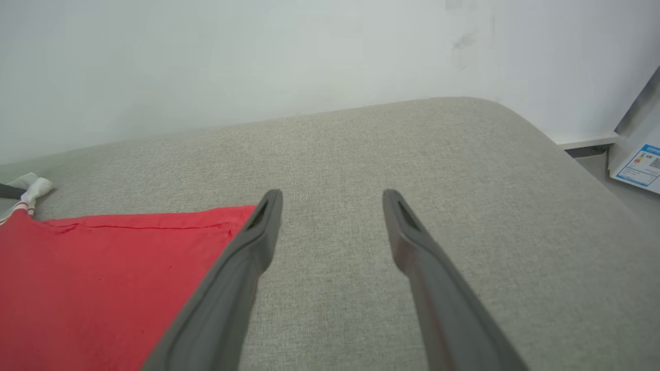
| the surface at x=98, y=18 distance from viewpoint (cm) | 41.2 |
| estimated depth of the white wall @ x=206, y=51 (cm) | 46.1 |
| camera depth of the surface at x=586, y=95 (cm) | 56.5 |
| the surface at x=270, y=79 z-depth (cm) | 50.4 |
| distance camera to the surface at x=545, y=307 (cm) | 15.6 |
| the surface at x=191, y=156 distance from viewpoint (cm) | 31.5 |
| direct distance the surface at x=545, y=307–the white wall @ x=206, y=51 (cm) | 57.8 |
